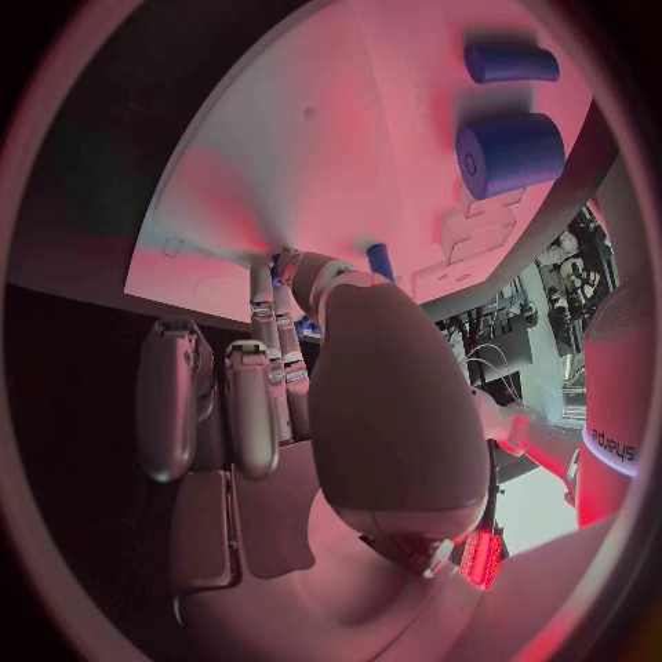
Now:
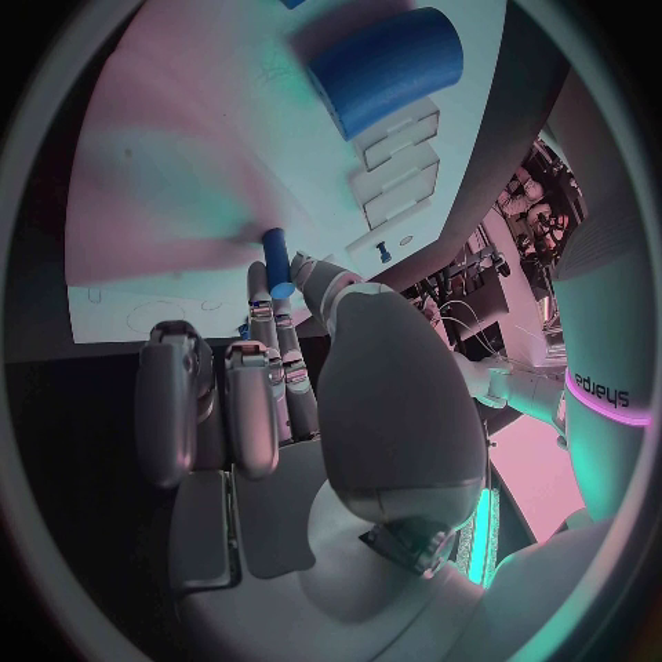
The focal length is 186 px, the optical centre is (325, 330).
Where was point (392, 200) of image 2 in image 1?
[472, 245]
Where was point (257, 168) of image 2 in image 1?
[386, 185]
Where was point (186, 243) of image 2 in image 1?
[294, 228]
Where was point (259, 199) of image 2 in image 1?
[375, 212]
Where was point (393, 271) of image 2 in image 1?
[438, 301]
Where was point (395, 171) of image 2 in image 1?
[483, 223]
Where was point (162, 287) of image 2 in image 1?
[245, 263]
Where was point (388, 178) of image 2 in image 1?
[477, 227]
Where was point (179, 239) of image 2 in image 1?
[290, 221]
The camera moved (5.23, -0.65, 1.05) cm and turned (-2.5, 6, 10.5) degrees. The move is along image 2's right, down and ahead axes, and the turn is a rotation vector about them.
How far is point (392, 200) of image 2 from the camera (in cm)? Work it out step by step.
In image 1: (472, 245)
Lens distortion: too large to triangulate
Depth by eye: about 13.2 cm
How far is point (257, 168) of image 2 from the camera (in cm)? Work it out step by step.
In image 1: (386, 185)
Lens distortion: too large to triangulate
Depth by eye: about 8.6 cm
